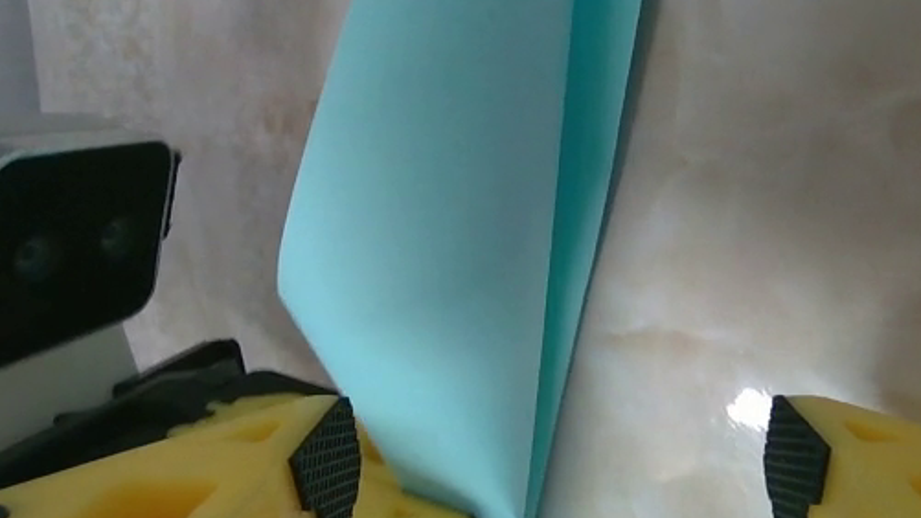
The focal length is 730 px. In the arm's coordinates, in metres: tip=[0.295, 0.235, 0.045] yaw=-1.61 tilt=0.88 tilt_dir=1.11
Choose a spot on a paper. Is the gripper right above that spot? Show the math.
Paper: pixel (418, 337)
Going straight down, the gripper lands at: (722, 360)
Offset right in the picture ≈ -0.036 m
Offset up in the picture ≈ 0.003 m
Picture right, in the arm's axes = (cos(yaw), sin(yaw)) = (cos(-1.61), sin(-1.61)) = (-0.039, -0.999)
Picture up, in the arm's axes = (-sin(yaw), cos(yaw)) = (0.999, -0.039)
Move = offset right × picture right + offset up × picture up = -0.036 × (-0.039, -0.999) + 0.003 × (0.999, -0.039) = (0.004, 0.036) m
Goal = tip + move = (0.295, 0.235) + (0.004, 0.036) = (0.299, 0.271) m
Distance to move = √(0.004² + 0.036²) = 0.036 m
Lined up (within 0.02 m)? 0.036 ≥ 0.02, so no
